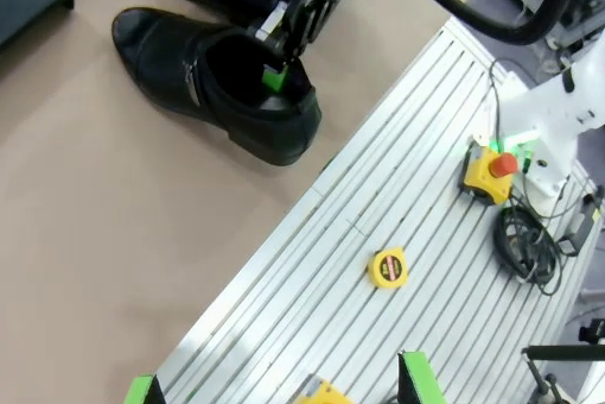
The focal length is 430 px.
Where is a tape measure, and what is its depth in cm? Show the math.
Position in the image: (387, 267)
Edges: (383, 251), (391, 287)
Apparent span = √((391 - 383)² + (287 - 251)²) = 37 px
Real span ≈ 5.5 cm
Distance from the camera = focal length · real span / apparent span = 430 · 5.5 / 37 = 63.9 cm
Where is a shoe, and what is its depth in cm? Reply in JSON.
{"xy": [197, 69], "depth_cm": 37.3}
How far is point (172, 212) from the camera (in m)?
0.447
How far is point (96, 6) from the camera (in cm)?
44.7
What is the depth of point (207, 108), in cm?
39.6
